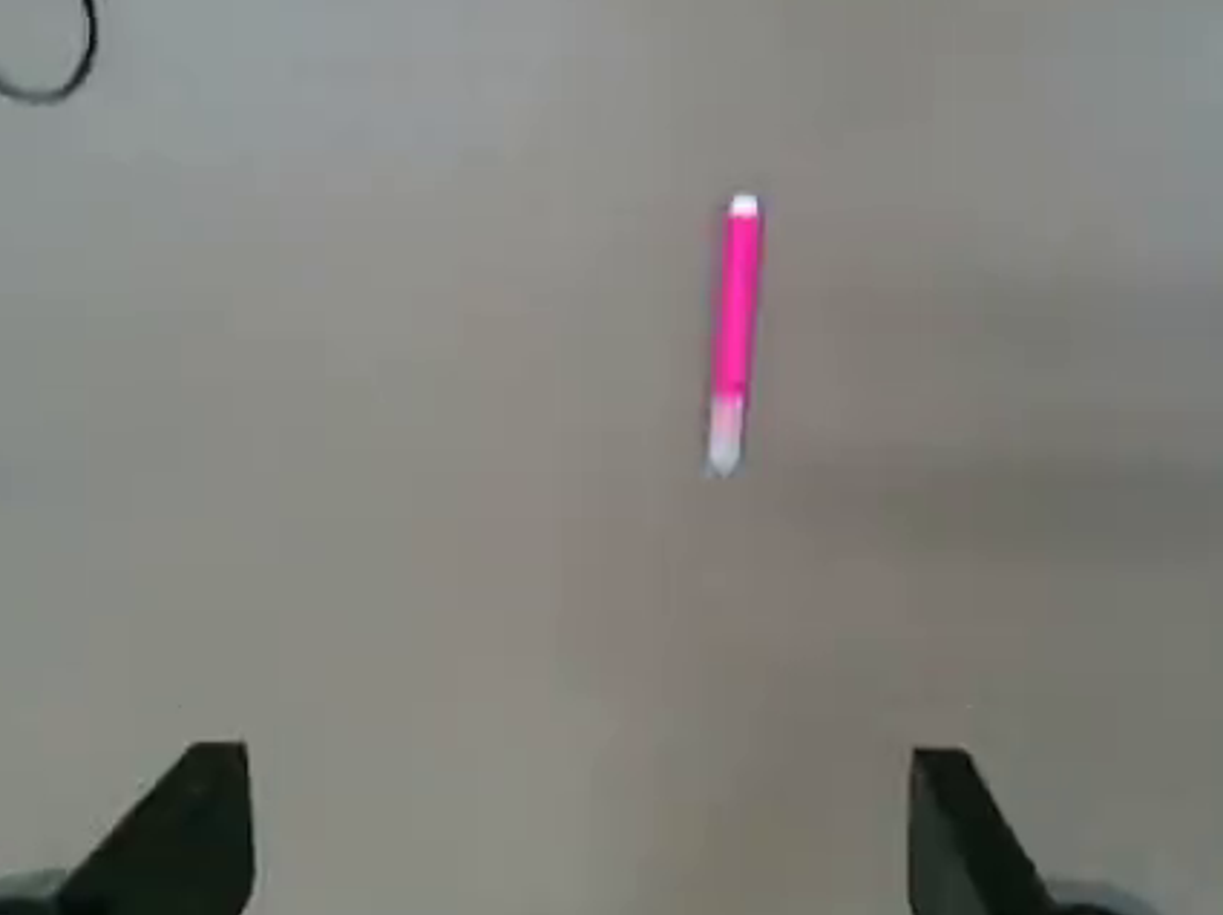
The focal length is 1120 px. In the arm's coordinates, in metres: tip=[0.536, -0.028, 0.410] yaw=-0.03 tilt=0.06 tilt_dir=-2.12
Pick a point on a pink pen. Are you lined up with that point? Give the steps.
Pink pen: pixel (740, 263)
Going straight down, the gripper lands at: (668, 355)
Gap right in the picture ≈ 0.036 m
Gap up in the picture ≈ 0.047 m
Picture right, in the arm's axes = (cos(yaw), sin(yaw)) = (cos(-0.03), sin(-0.03)) = (1.000, -0.030)
Picture up, in the arm's axes = (-sin(yaw), cos(yaw)) = (0.030, 1.000)
Move = gap right * picture right + gap up * picture up = 0.036 * (1.000, -0.030) + 0.047 * (0.030, 1.000) = (0.037, 0.046) m
New position = tip + move = (0.536, -0.028) + (0.037, 0.046) = (0.573, 0.018) m
Distance to move = sqrt(0.037^2 + 0.046^2) = 0.059 m
Lined up (within 0.02 m)? 0.059 >= 0.02, so no
